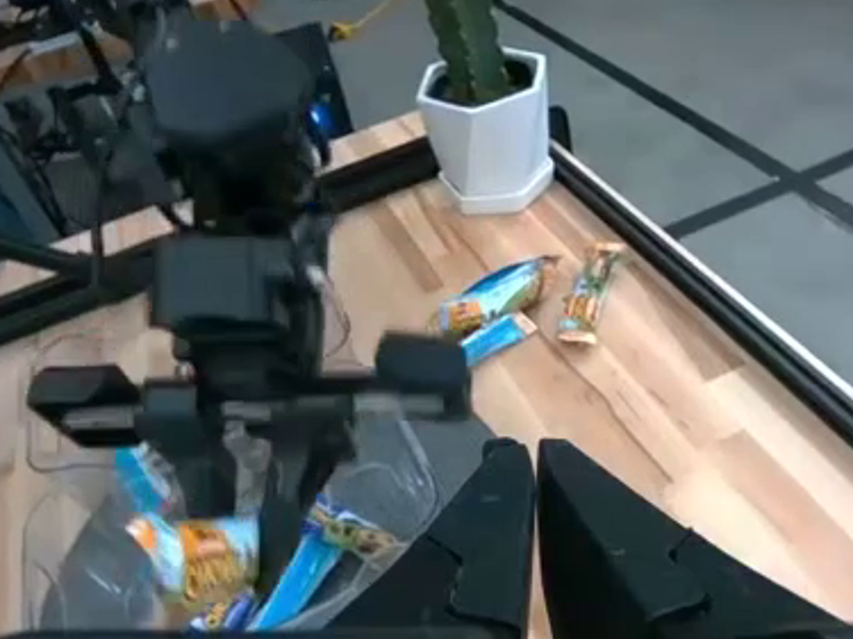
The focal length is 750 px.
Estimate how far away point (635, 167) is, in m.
2.378
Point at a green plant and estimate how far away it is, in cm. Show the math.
Pixel: (451, 14)
Opposite edges: (433, 29), (493, 16)
Span in pixels = sqrt((493 - 433)**2 + (29 - 16)**2) = 61 px
Physical span ~ 6.0 cm
Depth = focal length * physical span / span in pixels = 750 * 6.0 / 61 = 73.8 cm
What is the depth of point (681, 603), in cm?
6.2
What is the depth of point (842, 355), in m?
1.684
